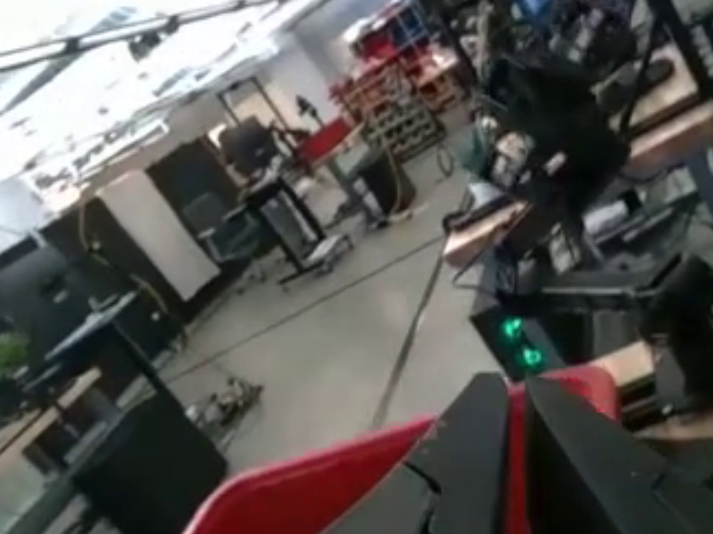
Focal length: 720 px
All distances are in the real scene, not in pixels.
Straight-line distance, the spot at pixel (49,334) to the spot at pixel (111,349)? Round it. 0.4 metres
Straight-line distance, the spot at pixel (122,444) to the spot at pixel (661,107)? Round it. 2.9 metres
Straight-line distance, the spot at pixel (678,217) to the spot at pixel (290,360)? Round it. 3.1 metres
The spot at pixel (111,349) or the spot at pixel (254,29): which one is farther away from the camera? the spot at pixel (254,29)
